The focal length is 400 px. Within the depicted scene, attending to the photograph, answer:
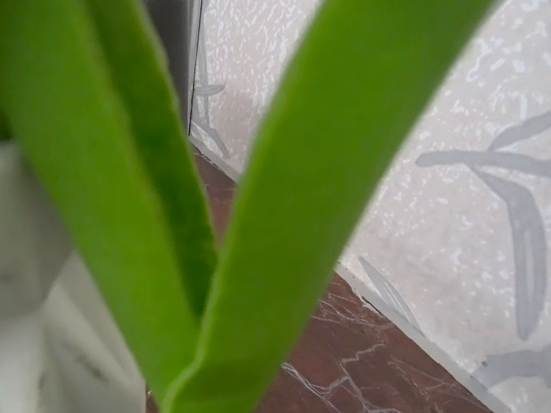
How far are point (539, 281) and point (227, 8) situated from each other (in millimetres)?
512

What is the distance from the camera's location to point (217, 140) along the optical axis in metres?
0.70

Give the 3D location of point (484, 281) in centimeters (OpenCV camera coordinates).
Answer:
(18.0, 6.6, 39.2)

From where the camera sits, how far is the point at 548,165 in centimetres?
35.3

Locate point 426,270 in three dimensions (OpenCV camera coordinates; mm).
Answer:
(146, 63, 433)

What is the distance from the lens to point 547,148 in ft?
1.16

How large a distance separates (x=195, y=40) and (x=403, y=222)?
1.521 ft

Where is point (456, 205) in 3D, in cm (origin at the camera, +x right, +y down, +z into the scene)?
(15.9, 0.2, 40.7)

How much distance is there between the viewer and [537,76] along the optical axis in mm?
354

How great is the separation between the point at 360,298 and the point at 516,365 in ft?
0.45

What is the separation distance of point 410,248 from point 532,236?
0.11 m

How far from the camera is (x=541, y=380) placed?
14.29 inches

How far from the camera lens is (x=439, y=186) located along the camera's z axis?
418 millimetres

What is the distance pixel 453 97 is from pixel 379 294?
0.649 feet

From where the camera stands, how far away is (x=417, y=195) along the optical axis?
0.43 metres

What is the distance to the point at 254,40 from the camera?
1.951ft

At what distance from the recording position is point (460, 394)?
355mm

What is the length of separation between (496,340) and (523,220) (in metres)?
0.10
